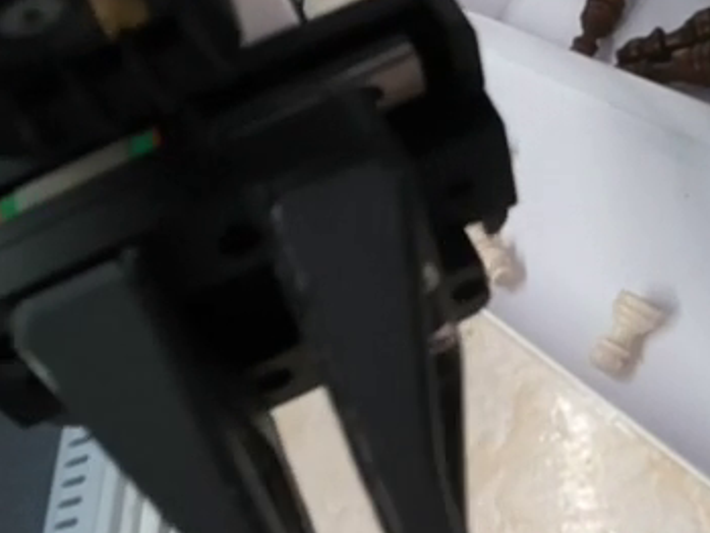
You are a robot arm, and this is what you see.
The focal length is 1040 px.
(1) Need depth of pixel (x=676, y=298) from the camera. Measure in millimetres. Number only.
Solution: 342
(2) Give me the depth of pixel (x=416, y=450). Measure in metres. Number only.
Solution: 0.137
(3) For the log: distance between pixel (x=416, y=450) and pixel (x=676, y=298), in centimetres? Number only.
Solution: 22.9
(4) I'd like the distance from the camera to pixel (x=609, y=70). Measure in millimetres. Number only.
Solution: 374
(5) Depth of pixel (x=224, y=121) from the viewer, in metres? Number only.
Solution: 0.157
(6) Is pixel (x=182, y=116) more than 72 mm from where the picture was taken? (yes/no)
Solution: yes
